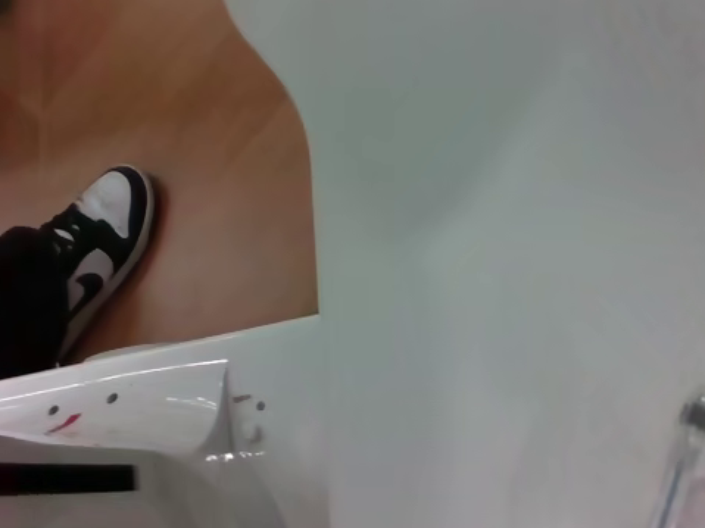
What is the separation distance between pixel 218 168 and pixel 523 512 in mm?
1072

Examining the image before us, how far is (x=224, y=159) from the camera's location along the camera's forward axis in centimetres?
122.9

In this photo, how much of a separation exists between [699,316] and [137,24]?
1.235 meters

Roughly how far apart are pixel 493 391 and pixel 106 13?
125.1 cm

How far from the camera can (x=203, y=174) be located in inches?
48.56

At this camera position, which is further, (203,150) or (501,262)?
(203,150)

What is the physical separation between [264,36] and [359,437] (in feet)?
0.363

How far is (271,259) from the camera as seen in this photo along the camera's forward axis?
1.180 metres

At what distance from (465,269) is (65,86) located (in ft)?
4.004

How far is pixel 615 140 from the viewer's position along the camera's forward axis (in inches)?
8.27

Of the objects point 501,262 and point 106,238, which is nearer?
point 501,262

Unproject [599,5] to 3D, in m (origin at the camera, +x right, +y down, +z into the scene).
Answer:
(0.062, -0.065, 0.219)

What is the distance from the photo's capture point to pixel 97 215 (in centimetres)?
119.9

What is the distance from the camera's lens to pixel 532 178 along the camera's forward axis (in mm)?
213

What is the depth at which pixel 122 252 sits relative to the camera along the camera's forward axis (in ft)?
3.941

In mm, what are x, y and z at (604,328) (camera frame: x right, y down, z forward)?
(57, 15, 201)

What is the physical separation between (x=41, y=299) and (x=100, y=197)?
0.544 feet

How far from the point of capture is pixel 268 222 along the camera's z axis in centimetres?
119.1

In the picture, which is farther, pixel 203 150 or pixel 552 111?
pixel 203 150

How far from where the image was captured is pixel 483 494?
20.0 centimetres

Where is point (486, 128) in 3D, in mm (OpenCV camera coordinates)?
(33, -34, 220)
